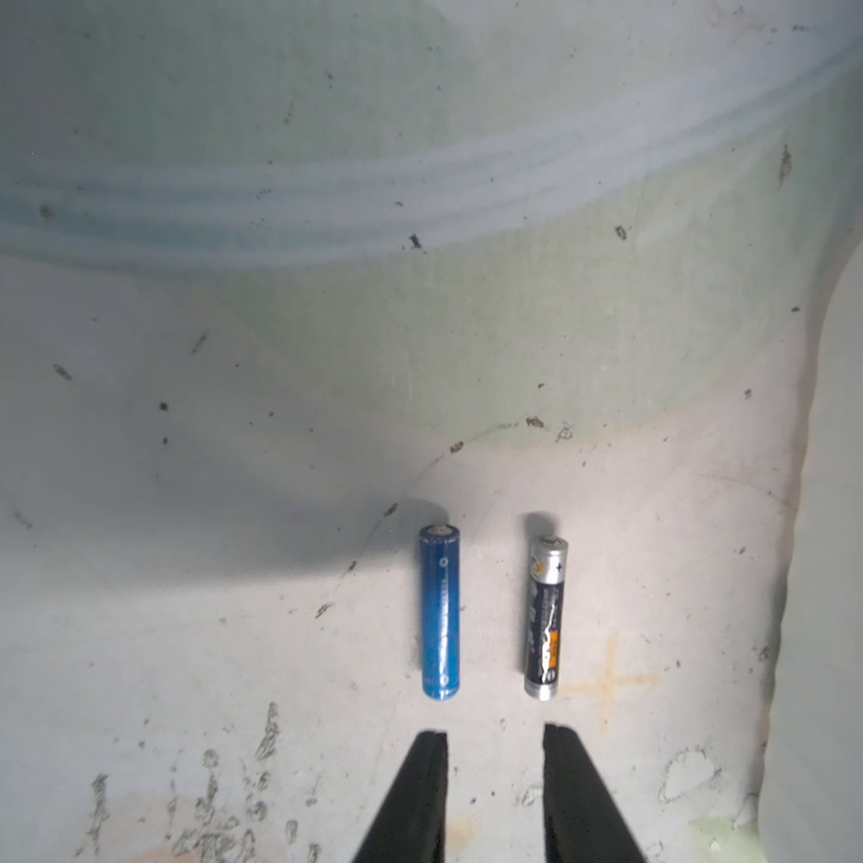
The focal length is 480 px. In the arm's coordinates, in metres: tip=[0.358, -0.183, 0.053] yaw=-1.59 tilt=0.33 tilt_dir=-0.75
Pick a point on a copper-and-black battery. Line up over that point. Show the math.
Copper-and-black battery: at (550, 546)
Where the gripper would land: (465, 616)
Error right in the picture ≈ 0.021 m
Error up in the picture ≈ 0.020 m
Picture right, in the arm's axes = (cos(yaw), sin(yaw)) = (cos(-1.59), sin(-1.59)) = (-0.019, -1.000)
Picture up, in the arm's axes = (-sin(yaw), cos(yaw)) = (1.000, -0.019)
Move = error right * picture right + error up * picture up = 0.021 * (-0.019, -1.000) + 0.020 * (1.000, -0.019) = (0.020, -0.021) m
New position = tip + move = (0.358, -0.183) + (0.020, -0.021) = (0.378, -0.204) m
Distance to move = sqrt(0.020^2 + (-0.021)^2) = 0.029 m
Lined up before the move (within 0.02 m)? 0.029 >= 0.02, so no
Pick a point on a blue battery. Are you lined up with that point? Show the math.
Blue battery: at (440, 537)
Where the gripper would land: (465, 616)
Error right in the picture ≈ -0.007 m
Error up in the picture ≈ 0.025 m
Picture right, in the arm's axes = (cos(yaw), sin(yaw)) = (cos(-1.59), sin(-1.59)) = (-0.019, -1.000)
Picture up, in the arm's axes = (-sin(yaw), cos(yaw)) = (1.000, -0.019)
Move = error right * picture right + error up * picture up = -0.007 * (-0.019, -1.000) + 0.025 * (1.000, -0.019) = (0.025, 0.007) m
New position = tip + move = (0.358, -0.183) + (0.025, 0.007) = (0.383, -0.176) m
Distance to move = sqrt(0.025^2 + 0.007^2) = 0.026 m
Lined up (within 0.02 m)? 0.026 >= 0.02, so no
